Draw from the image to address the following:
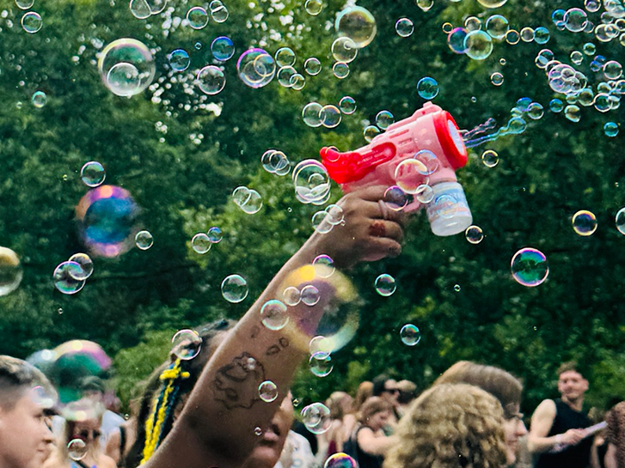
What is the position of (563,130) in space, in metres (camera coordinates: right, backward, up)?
(2.28, -10.36, 0.94)

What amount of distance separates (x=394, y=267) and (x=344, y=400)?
382 cm

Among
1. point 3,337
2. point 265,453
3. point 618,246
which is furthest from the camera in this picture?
point 3,337

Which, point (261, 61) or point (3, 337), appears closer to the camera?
point (261, 61)

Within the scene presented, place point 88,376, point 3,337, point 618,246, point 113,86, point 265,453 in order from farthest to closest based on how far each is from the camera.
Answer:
point 3,337 → point 618,246 → point 113,86 → point 88,376 → point 265,453

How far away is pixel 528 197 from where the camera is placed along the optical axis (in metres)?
10.7

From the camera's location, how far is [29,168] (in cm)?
1679

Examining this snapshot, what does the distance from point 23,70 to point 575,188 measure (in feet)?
33.4

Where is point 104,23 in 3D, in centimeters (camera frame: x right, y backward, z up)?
(-345, -1833, 350)

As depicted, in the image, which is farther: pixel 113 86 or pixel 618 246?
pixel 618 246

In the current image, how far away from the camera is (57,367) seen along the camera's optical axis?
341cm

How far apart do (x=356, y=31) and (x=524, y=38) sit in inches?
140

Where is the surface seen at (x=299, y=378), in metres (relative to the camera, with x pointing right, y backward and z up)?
(-0.14, -12.07, -1.55)

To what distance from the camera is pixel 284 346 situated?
2.02 meters

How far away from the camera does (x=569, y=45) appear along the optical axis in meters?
9.55

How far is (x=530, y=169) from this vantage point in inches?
411

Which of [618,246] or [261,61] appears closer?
[261,61]

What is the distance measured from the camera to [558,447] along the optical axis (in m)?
5.81

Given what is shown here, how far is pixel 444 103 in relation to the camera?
10813mm

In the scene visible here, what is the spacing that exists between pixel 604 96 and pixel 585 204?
86.3 inches

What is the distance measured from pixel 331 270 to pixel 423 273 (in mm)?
9759

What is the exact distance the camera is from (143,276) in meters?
20.0

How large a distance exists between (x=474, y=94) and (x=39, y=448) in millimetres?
8146
